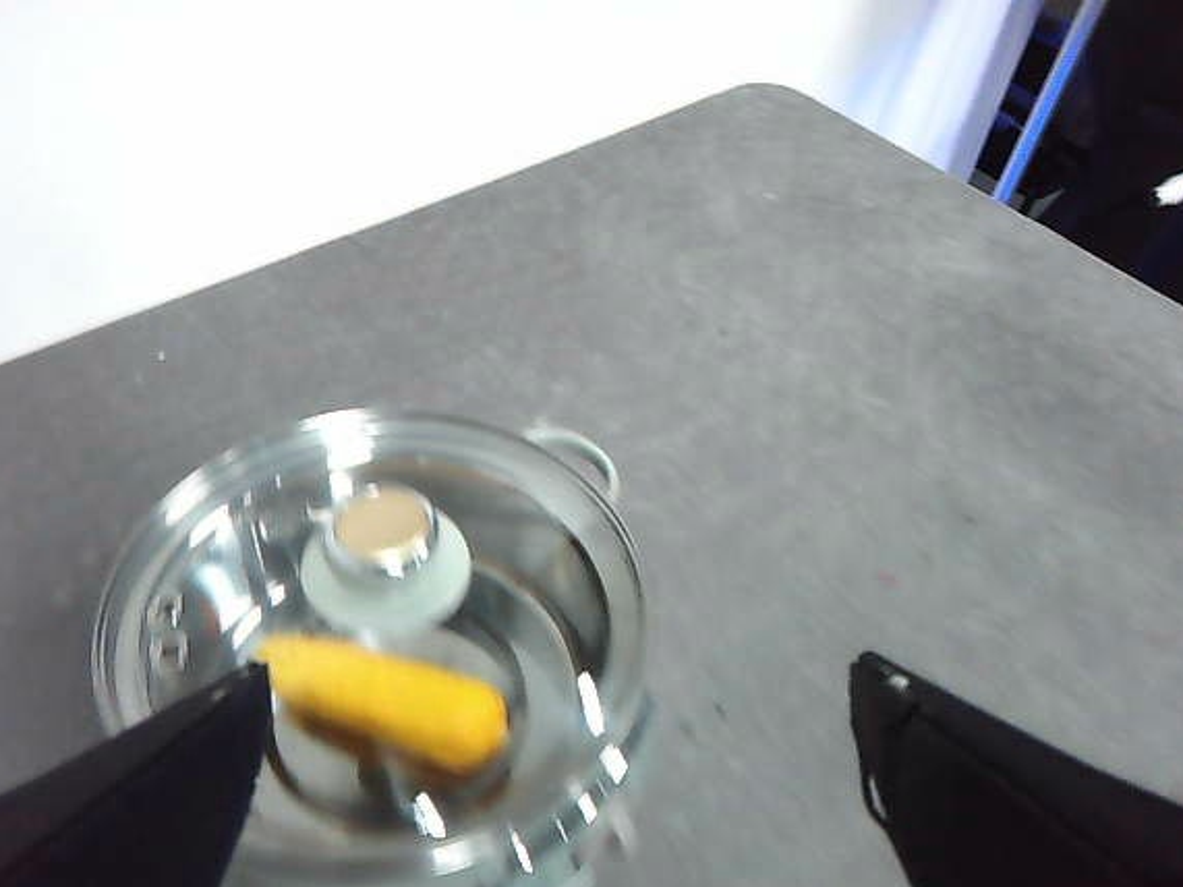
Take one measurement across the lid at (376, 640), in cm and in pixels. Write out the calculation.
True size ≈ 23.5 cm
Edge pixels: (96, 640), (639, 640)
Size in pixels = 639 - 96 = 543 px
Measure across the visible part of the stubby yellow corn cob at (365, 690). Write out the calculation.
True size ≈ 13.6 cm
Edge pixels: (256, 653), (504, 739)
Size in pixels = √((504 - 256)² + (739 - 653)²) = 262 px
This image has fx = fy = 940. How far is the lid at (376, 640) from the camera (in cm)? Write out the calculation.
Depth = focal length · true size / size in pixels = 940 · 23.5 / 543 = 40.7 cm
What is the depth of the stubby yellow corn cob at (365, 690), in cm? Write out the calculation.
Depth = focal length · true size / size in pixels = 940 · 13.6 / 262 = 48.8 cm
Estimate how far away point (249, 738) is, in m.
0.12
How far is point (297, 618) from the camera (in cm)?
50.5
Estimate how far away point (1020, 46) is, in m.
1.46
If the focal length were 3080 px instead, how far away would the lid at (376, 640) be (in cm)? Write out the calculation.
Depth = focal length · true size / size in pixels = 3080 · 23.5 / 543 = 133.3 cm
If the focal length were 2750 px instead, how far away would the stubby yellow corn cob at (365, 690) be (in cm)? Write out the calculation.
Depth = focal length · true size / size in pixels = 2750 · 13.6 / 262 = 142.7 cm
